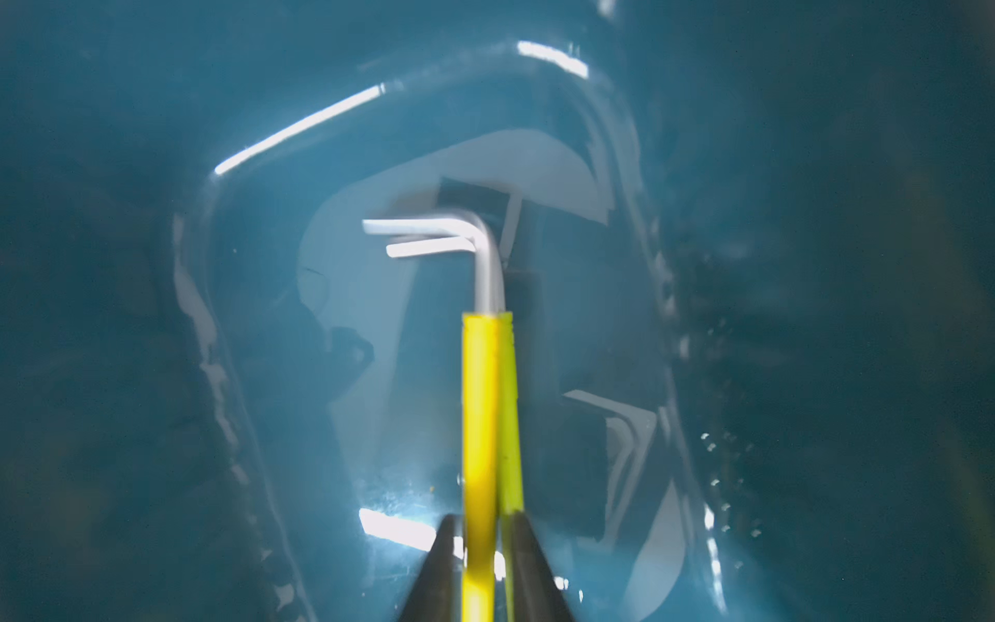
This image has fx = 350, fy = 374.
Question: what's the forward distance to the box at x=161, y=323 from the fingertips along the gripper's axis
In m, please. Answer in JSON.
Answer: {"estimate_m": 0.027}

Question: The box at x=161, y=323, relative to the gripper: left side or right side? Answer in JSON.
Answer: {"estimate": "left"}

